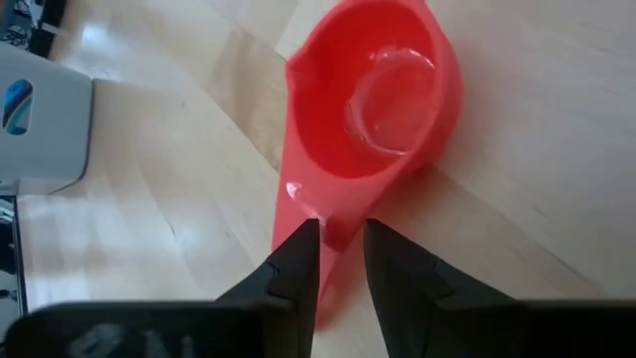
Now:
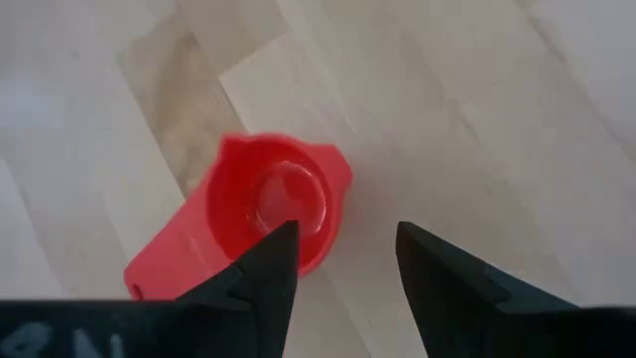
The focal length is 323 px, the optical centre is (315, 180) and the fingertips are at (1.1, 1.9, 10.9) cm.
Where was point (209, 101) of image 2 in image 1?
[272, 73]
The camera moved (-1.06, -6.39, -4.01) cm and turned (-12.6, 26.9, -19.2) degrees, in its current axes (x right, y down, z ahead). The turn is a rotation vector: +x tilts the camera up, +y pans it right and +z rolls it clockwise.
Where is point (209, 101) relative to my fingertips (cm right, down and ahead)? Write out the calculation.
Same point in image 1: (272, 73)
Lens distortion: small
With the camera's turn undone = (272, 73) rotated by (12.6, -26.9, 19.2) degrees = (148, -84)
Disparity in y = -84 - 101 = -185 px
Pixels from centre = -84 - 180 = -264 px
Depth = (focal length · move down - pixels from centre · move ahead) / disparity = (323 · (-6.39) - (-264) · (-4.01)) / (-185) = (-2063.97 - 1058.64) / (-185) = -3122.61 / (-185) = 16.9 cm
Right of the camera = (x - centre x) · depth / focal length = (209 - 315) · 16.9 / 323 = -5.5 cm
Down from the camera = (y - centre y) · depth / focal length = (101 - 180) · 16.9 / 323 = -4.1 cm
Offset = (right, down, depth) - fingertips = (-5.5, -4.1, 16.9) - (1.1, 1.9, 10.9) = (-6.6, -6.0, 6.0) cm
Would closing now pinch that exact spot? no
